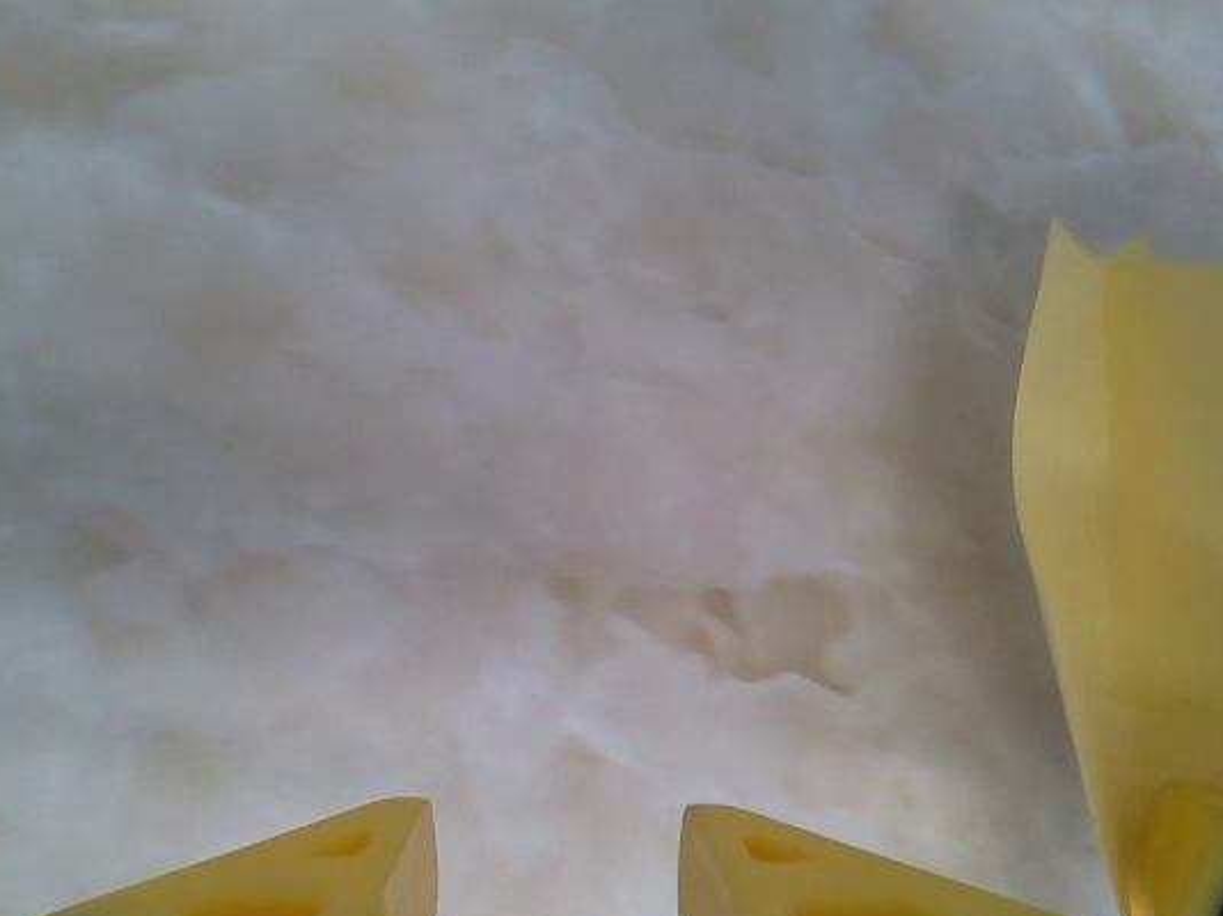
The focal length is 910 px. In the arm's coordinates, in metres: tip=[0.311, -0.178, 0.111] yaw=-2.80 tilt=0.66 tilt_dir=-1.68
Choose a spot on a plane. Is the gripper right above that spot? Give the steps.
Plane: at (1164, 582)
Where the gripper would land: (405, 738)
Gap right in the picture ≈ 0.166 m
Gap up in the picture ≈ 0.034 m
Picture right, in the arm's axes = (cos(yaw), sin(yaw)) = (cos(-2.80), sin(-2.80)) = (-0.942, -0.335)
Picture up, in the arm's axes = (-sin(yaw), cos(yaw)) = (0.335, -0.942)
Move = gap right × picture right + gap up × picture up = 0.166 × (-0.942, -0.335) + 0.034 × (0.335, -0.942) = (-0.145, -0.088) m
New position = tip + move = (0.311, -0.178) + (-0.145, -0.088) = (0.166, -0.266) m
Distance to move = √((-0.145)² + (-0.088)²) = 0.170 m
Lined up (within 0.02 m)? 0.170 ≥ 0.02, so no
